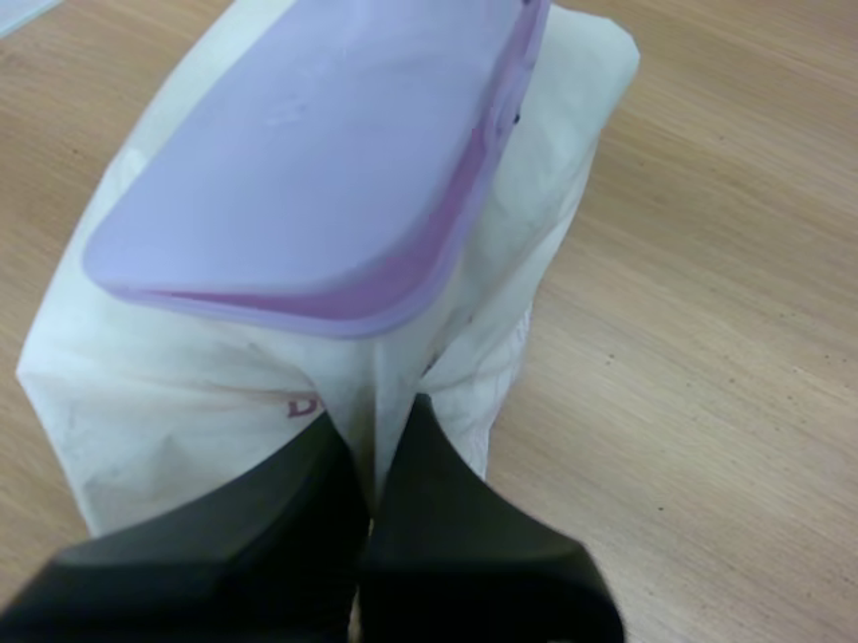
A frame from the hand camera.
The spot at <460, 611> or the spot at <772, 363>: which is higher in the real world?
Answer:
the spot at <460, 611>
